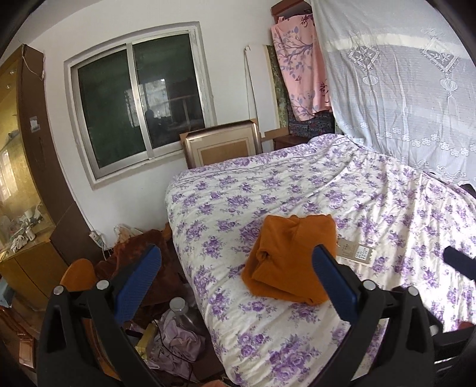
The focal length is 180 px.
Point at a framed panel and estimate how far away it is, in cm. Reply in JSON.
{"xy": [222, 147], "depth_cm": 146.0}
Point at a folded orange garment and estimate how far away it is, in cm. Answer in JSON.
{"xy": [290, 257], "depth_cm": 29.3}
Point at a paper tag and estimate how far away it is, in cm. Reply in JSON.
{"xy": [355, 251], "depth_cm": 30.3}
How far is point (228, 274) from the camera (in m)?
0.323
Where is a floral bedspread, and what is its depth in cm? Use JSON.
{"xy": [387, 202], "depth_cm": 39.8}
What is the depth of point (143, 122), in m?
1.281
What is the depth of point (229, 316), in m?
0.251
